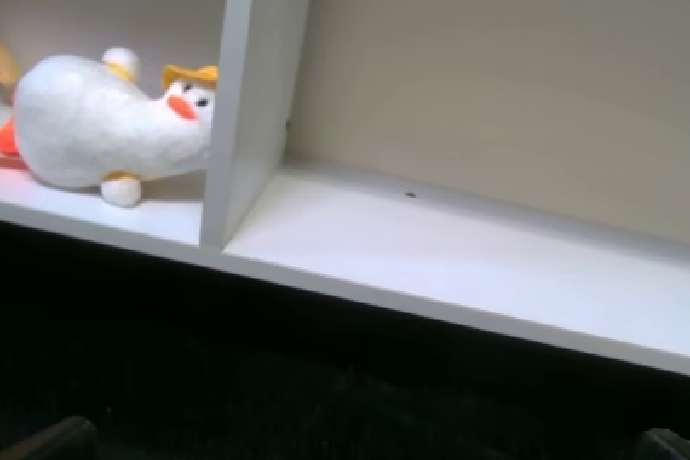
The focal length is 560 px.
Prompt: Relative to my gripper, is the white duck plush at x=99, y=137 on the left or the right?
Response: left

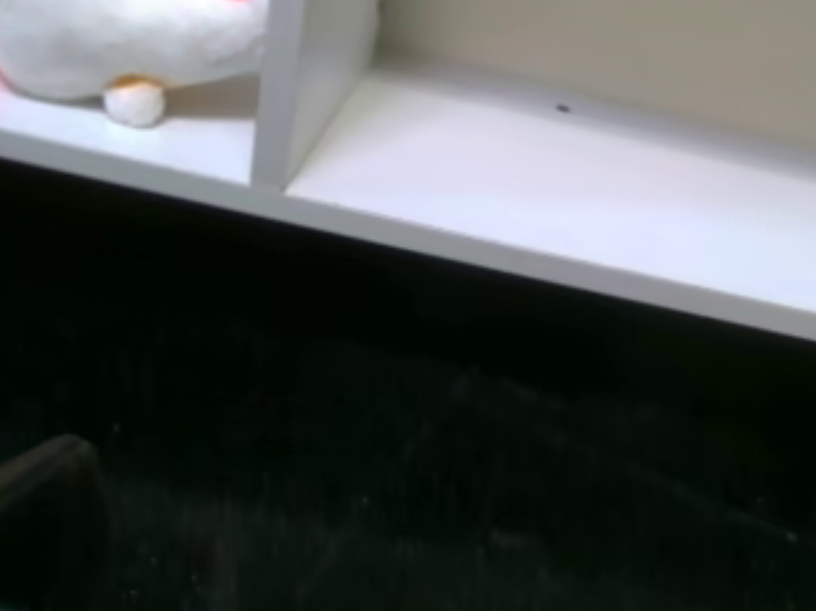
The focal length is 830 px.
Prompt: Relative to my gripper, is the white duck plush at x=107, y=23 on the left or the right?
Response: left

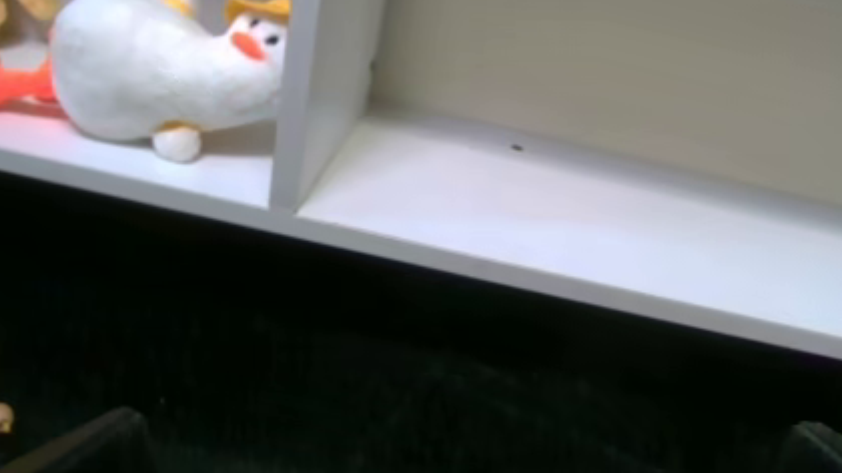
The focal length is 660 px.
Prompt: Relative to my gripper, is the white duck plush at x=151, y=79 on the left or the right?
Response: left

